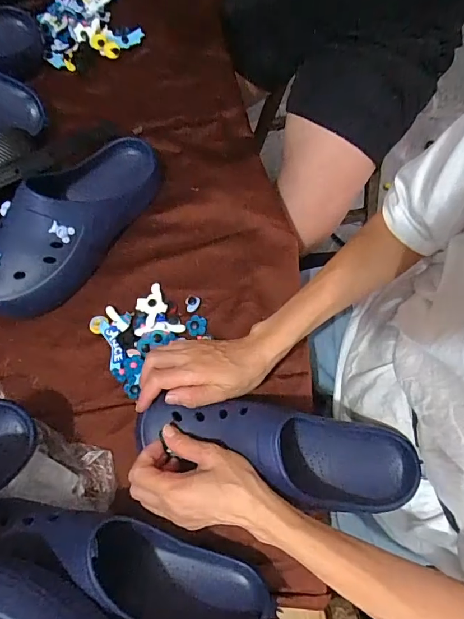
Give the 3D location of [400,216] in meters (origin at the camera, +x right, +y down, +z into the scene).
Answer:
(0.170, -0.094, 0.419)

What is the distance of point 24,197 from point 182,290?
0.21 metres

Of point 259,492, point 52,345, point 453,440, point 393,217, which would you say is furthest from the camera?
point 52,345

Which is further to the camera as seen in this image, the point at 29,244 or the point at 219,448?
the point at 29,244

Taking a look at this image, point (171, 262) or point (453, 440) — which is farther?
point (171, 262)

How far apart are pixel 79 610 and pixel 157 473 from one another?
0.11m

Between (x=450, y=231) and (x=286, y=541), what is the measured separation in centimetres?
30.3

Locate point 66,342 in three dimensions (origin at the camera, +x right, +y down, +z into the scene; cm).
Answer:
(-20.9, 4.1, 52.7)

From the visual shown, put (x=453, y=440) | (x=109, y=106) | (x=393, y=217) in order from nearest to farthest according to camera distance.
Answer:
(x=453, y=440) → (x=393, y=217) → (x=109, y=106)

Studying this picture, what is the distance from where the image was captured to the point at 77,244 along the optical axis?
512 millimetres

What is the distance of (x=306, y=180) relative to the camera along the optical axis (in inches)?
24.78

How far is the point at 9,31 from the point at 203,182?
403 mm

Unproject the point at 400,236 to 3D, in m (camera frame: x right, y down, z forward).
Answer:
(0.174, -0.075, 0.430)

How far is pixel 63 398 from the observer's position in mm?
510

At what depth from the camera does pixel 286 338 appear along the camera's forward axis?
1.434ft

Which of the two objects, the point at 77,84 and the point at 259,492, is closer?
the point at 259,492

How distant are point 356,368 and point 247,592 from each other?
275 mm

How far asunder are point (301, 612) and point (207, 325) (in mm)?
315

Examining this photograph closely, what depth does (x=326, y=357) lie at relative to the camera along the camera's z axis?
1.956 feet

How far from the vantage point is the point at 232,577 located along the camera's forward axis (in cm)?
40.5

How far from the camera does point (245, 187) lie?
1.819ft

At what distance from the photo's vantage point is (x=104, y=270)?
1.811ft

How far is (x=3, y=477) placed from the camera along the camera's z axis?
0.43 meters
